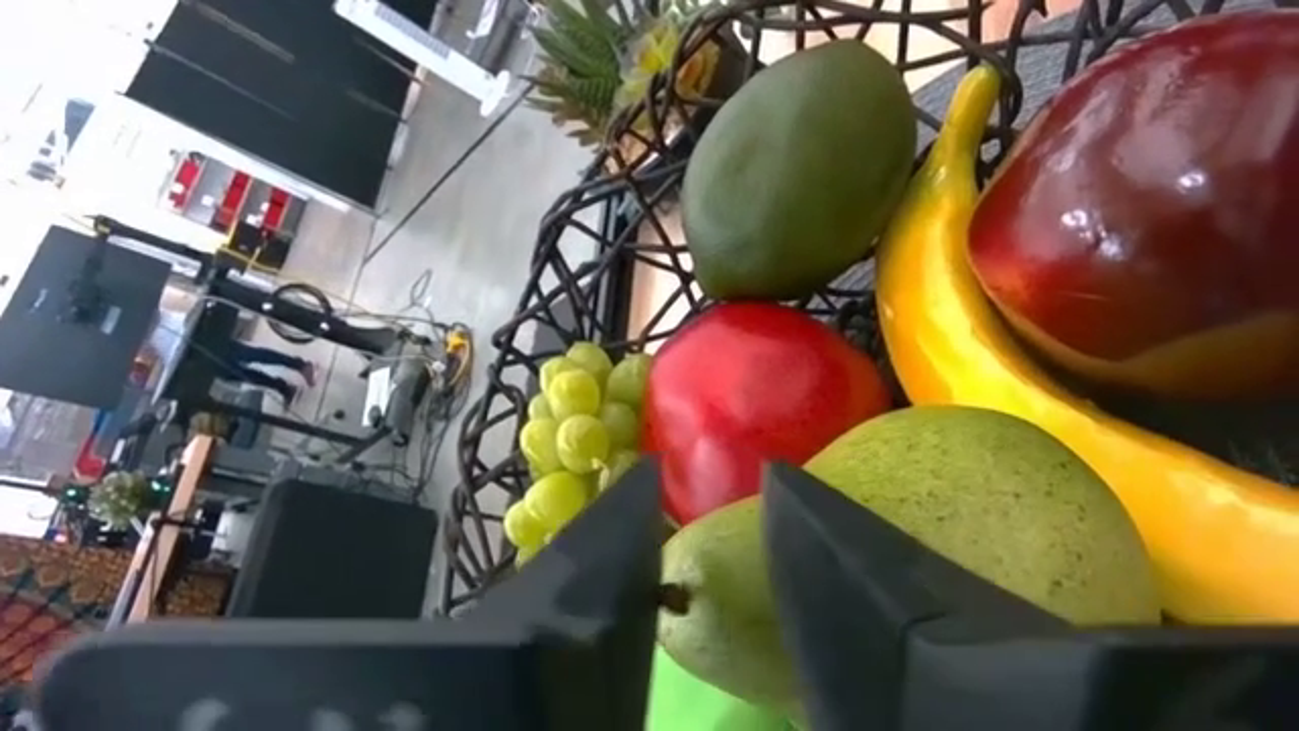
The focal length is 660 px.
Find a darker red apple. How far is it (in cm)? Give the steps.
Pixel: (1133, 226)
Endpoints: (1133, 43), (1133, 386)
Size in pixels = 386 - 43 = 343 px
True size ≈ 6.8 cm
Distance from the camera = focal length * true size / size in pixels = 660 * 6.8 / 343 = 13.1 cm
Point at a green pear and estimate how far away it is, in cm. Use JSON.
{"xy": [959, 470], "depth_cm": 11.6}
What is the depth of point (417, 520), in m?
2.526
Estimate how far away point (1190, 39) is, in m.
0.121
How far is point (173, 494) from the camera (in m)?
2.311
